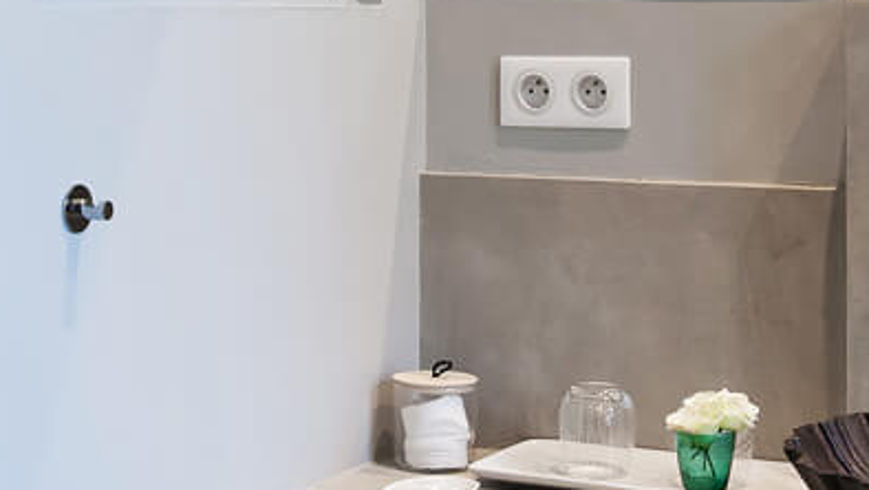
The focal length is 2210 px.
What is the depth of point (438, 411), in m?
2.240
